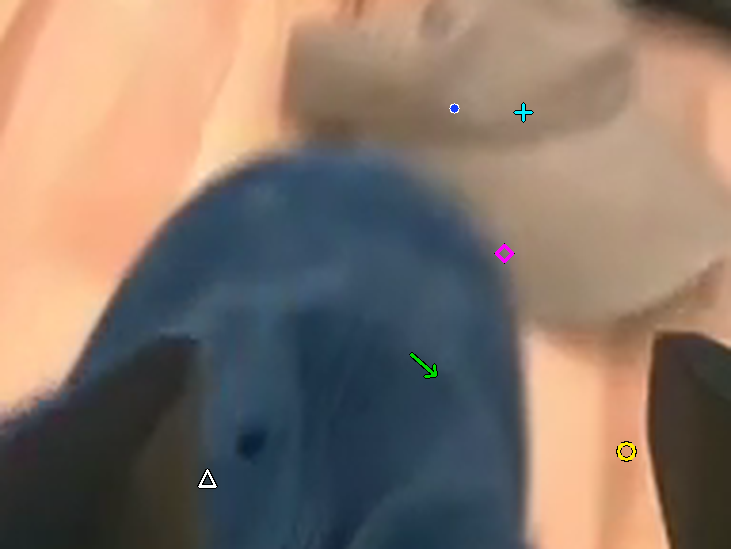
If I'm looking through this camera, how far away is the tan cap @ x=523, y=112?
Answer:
Along the camera's viewing axis, the tan cap @ x=523, y=112 is 50.9 centimetres out.
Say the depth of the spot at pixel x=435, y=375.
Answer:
Looking through the camera, the spot at pixel x=435, y=375 is about 38.3 centimetres away.
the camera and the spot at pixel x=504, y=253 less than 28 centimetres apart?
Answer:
No
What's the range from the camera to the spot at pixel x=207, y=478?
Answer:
The z-distance from the camera to the spot at pixel x=207, y=478 is 37.0 centimetres.
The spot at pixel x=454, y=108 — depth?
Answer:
From the viewpoint of this photo, the spot at pixel x=454, y=108 is 50.6 centimetres away.
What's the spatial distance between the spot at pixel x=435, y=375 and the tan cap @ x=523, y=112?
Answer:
The distance from the spot at pixel x=435, y=375 to the tan cap @ x=523, y=112 is 16.5 centimetres.
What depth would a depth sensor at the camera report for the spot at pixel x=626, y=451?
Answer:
The camera sees the spot at pixel x=626, y=451 at a depth of 48.3 centimetres.
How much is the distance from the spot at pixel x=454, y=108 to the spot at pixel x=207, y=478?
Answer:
The straight-line distance between the spot at pixel x=454, y=108 and the spot at pixel x=207, y=478 is 20.5 centimetres.
